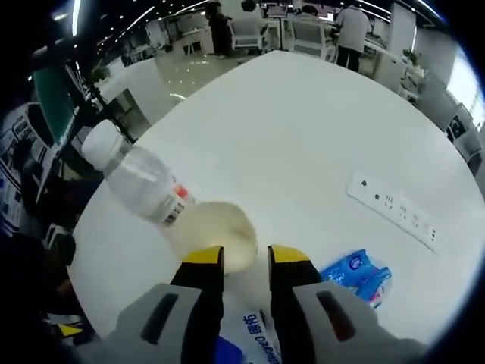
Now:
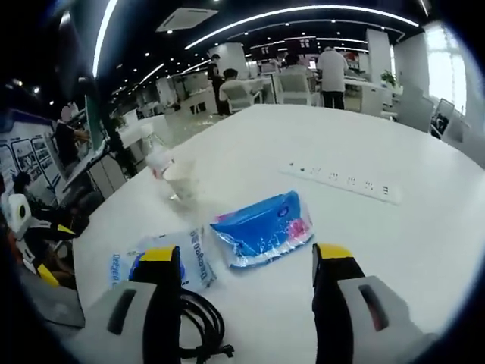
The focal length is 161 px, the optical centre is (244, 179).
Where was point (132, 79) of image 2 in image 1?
[119, 26]
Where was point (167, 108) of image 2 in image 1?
[157, 49]
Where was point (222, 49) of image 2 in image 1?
out of view
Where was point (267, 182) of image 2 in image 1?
[337, 215]
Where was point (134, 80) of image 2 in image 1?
[121, 27]
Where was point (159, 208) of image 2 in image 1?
[167, 250]
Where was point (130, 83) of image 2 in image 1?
[117, 30]
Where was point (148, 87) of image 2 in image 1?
[136, 32]
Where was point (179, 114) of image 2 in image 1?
[171, 55]
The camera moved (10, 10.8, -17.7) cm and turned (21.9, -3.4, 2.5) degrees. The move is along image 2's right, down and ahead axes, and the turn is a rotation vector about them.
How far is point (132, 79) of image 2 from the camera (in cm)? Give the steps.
In image 1: (119, 26)
Lens distortion: too large to triangulate
Depth by eye ≈ 344.6 cm
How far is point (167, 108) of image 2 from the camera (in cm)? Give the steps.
In image 1: (157, 49)
Lens distortion: too large to triangulate
Depth by eye ≈ 459.2 cm
